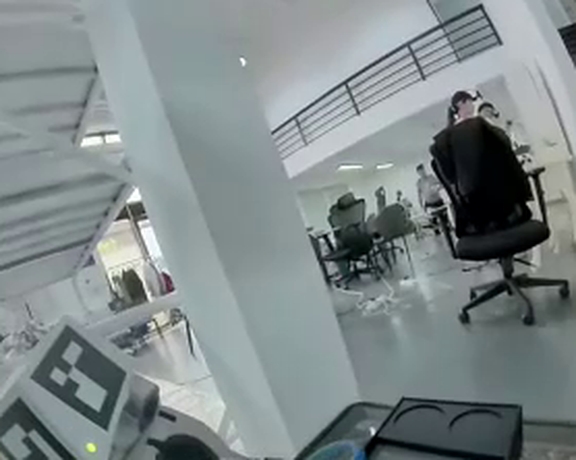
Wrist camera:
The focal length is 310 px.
**Question:** does point [508, 318] sit closer to the lens than point [255, 260] does
(Y/N)
**Answer:** N

**Question:** Give the depth of point [340, 432] relative to the camera. A rough figure will do. Tell me briefly.
**Answer:** Looks like 56 centimetres.

**Question:** From where this photo was taken, how far away is point [487, 313]? A rough figure will do. Answer in a sentence.
**Answer:** The depth is 169 centimetres.

**Question:** I need to know which is nearer the camera, point [183, 378] or point [249, 119]. Answer in a sentence.
**Answer:** Point [249, 119] is closer to the camera.

